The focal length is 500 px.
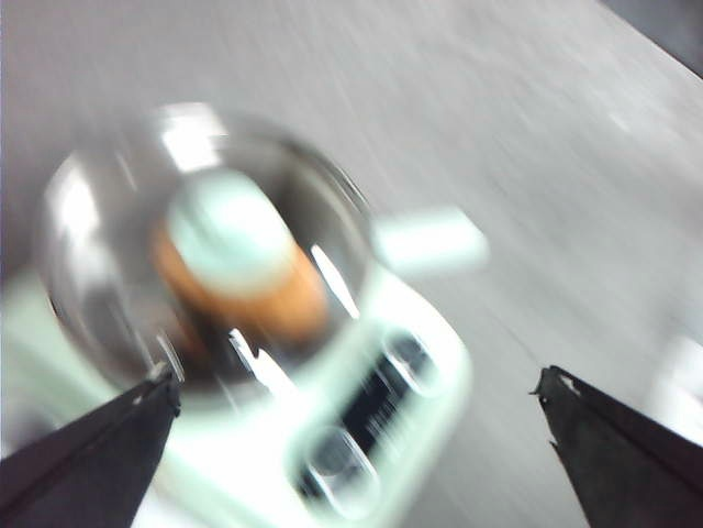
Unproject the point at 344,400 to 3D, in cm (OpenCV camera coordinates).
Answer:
(-1.0, 8.7, 31.6)

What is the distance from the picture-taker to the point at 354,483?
0.977 feet

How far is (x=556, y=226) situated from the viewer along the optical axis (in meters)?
0.502

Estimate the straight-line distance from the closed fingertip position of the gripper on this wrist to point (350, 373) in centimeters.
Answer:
20.6

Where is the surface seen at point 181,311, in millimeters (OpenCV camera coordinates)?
(-84, 22, 237)

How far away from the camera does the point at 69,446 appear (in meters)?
0.087

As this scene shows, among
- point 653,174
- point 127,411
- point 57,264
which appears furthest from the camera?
point 653,174

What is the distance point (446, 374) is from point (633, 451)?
0.869 ft

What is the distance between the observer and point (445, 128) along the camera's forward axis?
1.664 feet

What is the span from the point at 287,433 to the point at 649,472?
0.247 m

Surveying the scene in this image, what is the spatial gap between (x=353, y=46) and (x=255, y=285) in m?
0.366

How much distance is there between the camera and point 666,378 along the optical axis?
0.472m

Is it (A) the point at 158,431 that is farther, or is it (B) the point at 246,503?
(B) the point at 246,503

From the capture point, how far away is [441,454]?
0.384 m

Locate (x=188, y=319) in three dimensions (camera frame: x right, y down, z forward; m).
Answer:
(-0.081, 0.026, 0.237)

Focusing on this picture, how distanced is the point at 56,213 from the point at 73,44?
0.888 feet

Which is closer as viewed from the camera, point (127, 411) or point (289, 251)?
point (127, 411)

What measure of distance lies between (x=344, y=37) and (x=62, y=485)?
509mm

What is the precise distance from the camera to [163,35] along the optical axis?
1.474 feet

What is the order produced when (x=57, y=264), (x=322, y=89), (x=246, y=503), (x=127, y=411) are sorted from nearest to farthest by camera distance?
1. (x=127, y=411)
2. (x=57, y=264)
3. (x=246, y=503)
4. (x=322, y=89)

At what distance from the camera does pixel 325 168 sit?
0.280 metres

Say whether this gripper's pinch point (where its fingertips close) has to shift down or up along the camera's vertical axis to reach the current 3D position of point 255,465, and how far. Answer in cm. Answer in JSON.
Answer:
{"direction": "down", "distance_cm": 8.7}

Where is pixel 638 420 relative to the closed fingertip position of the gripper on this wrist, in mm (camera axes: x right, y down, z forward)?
(50, -1, -32)

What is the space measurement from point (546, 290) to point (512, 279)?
3.6 cm

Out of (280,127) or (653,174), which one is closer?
(280,127)

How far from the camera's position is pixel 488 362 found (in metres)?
0.425

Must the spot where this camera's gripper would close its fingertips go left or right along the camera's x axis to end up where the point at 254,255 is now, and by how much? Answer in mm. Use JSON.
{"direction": "left", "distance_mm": 46}
